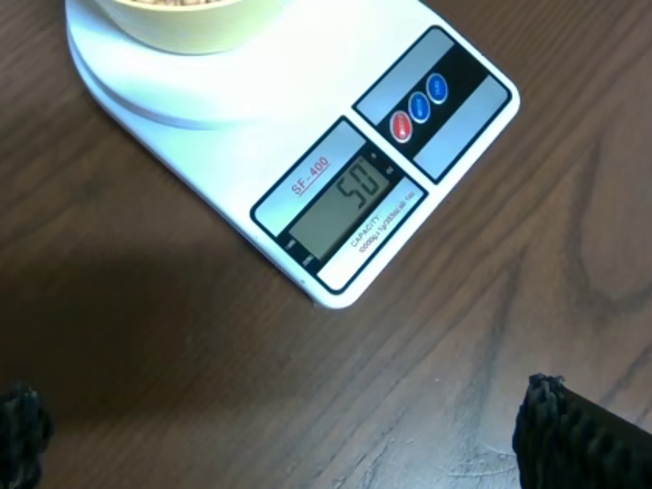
To line the hand up with the scale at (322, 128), how far left or right, and how far up or down, in inches?
I'd say 0.7 inches to the right and 0.5 inches up.
What left/right and up/down correction puts the bowl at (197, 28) dead ahead of the jaws, in inches?
Just 1.4 inches to the left and 2.3 inches up.
Question for the scene: gripper goes 5 inches ahead in its facing direction — is the scale still beyond it? Write 1 for yes and 0 for no.
1
Would the gripper still be short of the bowl after advancing 10 inches in the direction it points? Write 1 for yes and 0 for no.
0
